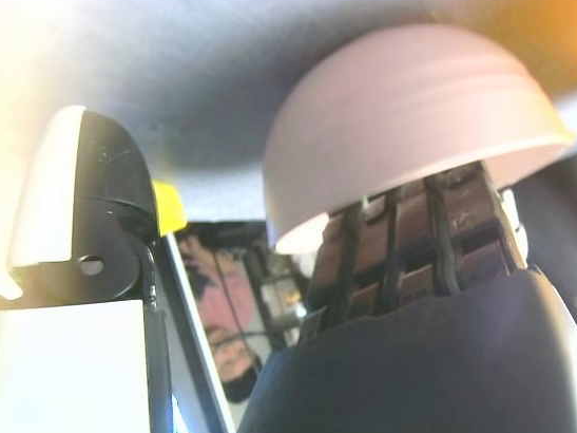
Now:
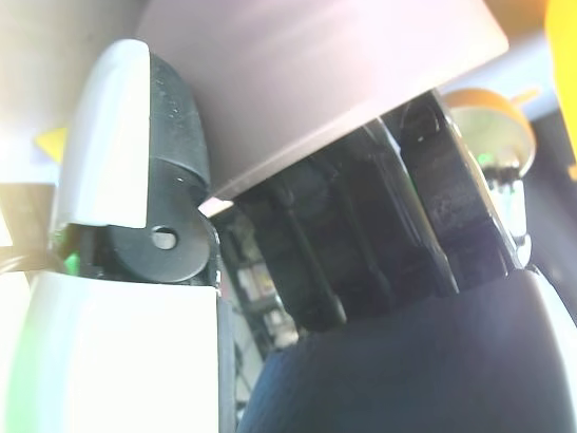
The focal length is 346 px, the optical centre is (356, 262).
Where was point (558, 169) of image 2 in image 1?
out of view
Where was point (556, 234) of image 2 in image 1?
out of view
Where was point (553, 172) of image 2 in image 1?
out of view
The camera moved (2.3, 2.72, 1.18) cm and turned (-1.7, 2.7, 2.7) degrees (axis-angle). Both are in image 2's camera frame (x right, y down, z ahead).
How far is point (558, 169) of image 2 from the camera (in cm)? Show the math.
Same point in image 1: out of view, so can't triangulate
Depth by eye ~ 79.6 cm
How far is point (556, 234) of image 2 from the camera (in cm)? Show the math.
Same point in image 1: out of view, so can't triangulate
Depth by eye ~ 83.2 cm
